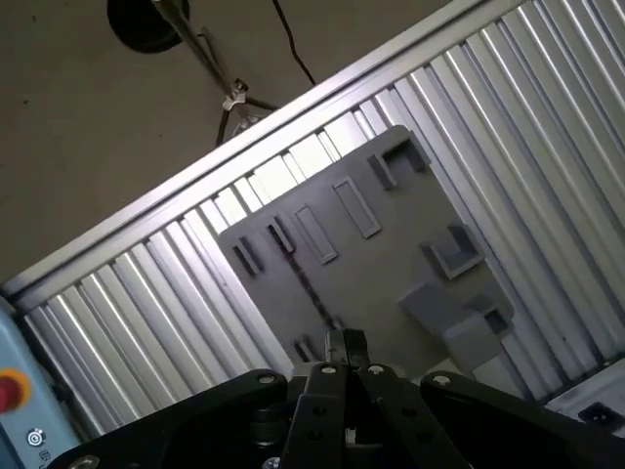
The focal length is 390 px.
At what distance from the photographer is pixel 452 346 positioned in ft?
0.758

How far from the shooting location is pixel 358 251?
0.363 metres

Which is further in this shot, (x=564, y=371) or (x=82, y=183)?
(x=82, y=183)

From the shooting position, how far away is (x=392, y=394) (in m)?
0.099

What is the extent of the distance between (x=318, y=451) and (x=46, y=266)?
0.394m

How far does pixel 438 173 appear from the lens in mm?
372

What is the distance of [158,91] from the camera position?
1115 mm

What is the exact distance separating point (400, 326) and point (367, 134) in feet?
0.610

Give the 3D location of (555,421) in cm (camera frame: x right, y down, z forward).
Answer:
(5.6, 4.2, 8.8)

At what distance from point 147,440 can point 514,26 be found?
17.11 inches

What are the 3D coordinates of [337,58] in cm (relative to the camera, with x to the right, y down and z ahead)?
(7.0, -52.1, 110.9)

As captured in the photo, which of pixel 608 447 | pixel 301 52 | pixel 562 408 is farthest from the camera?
pixel 301 52

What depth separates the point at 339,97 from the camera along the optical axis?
1.205 ft

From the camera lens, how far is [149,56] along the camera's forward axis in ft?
3.649

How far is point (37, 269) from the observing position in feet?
1.214

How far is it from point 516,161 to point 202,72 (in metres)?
0.992

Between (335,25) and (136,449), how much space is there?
1228 millimetres

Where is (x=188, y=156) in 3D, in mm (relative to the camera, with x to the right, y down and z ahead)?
(-360, -237, 1115)

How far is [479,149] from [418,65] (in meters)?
0.099

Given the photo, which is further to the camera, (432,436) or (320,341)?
(320,341)

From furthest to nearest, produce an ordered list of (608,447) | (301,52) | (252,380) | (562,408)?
(301,52) → (562,408) → (252,380) → (608,447)

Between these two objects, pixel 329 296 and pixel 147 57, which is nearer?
pixel 329 296

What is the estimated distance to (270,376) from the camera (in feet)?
0.368
